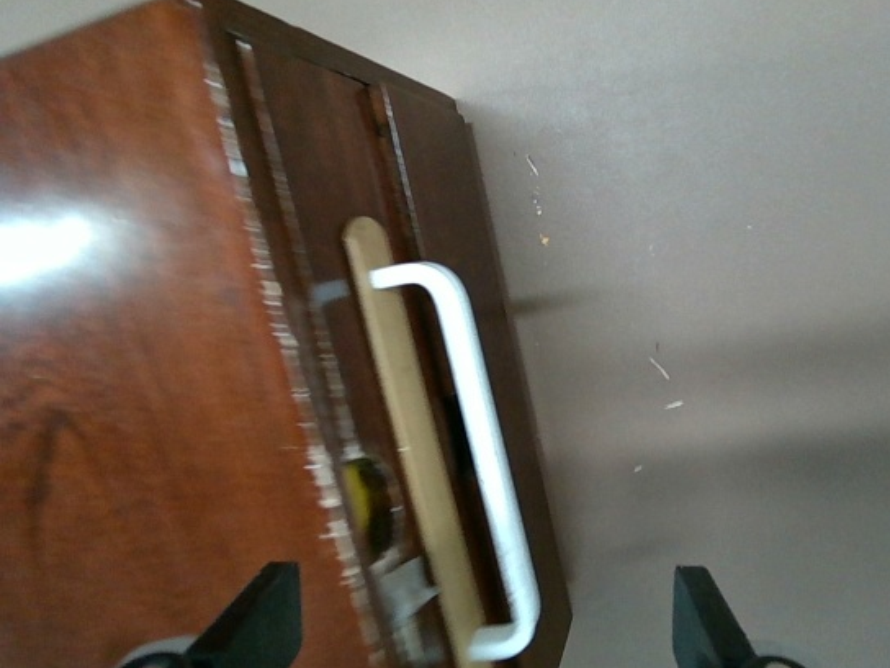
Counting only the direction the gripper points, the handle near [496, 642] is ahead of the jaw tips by 3.1 inches.
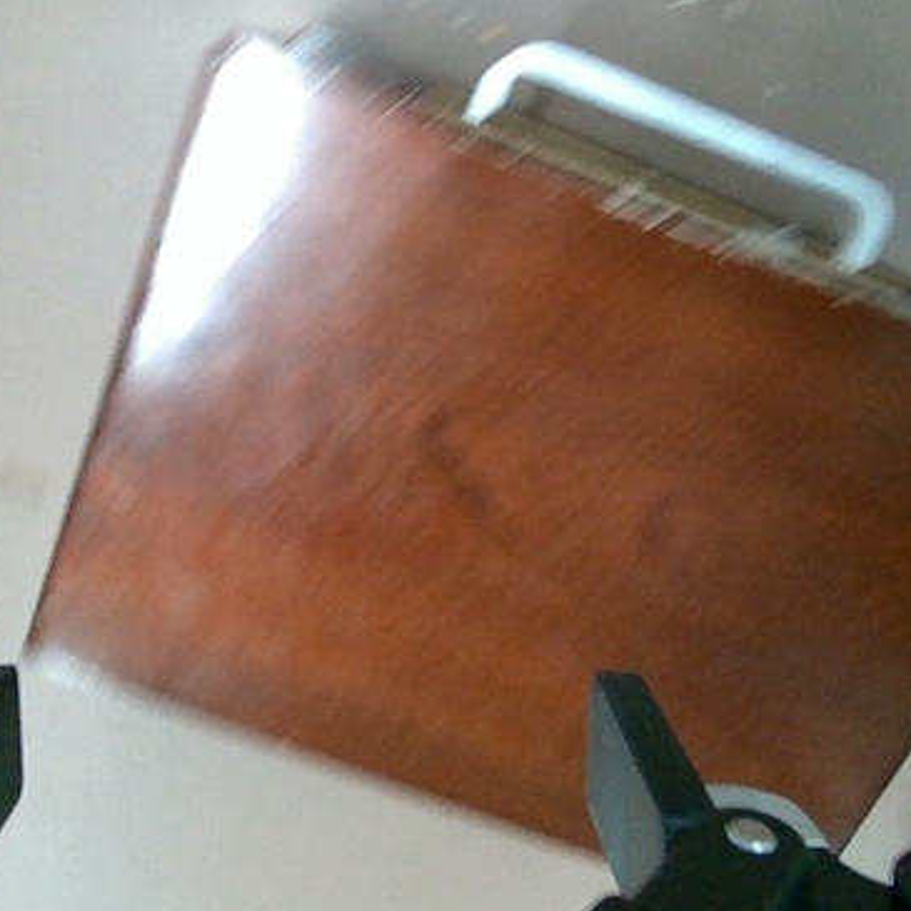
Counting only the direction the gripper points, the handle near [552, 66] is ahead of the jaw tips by 14.2 inches.
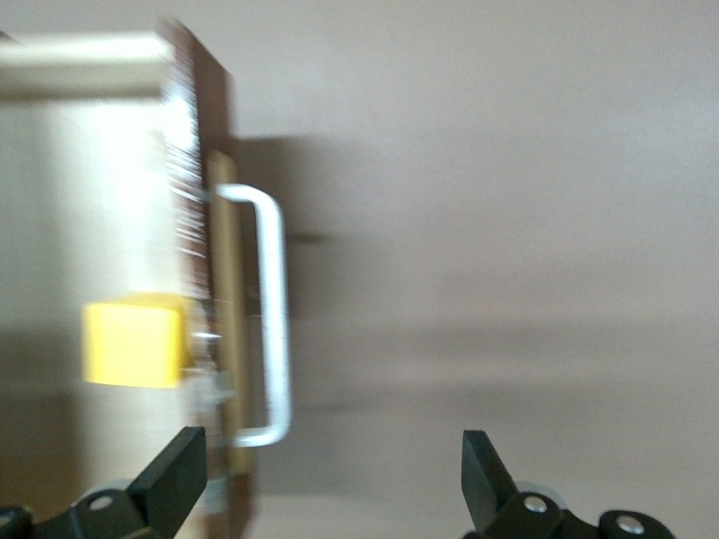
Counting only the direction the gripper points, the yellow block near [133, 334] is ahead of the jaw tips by 2.9 inches.
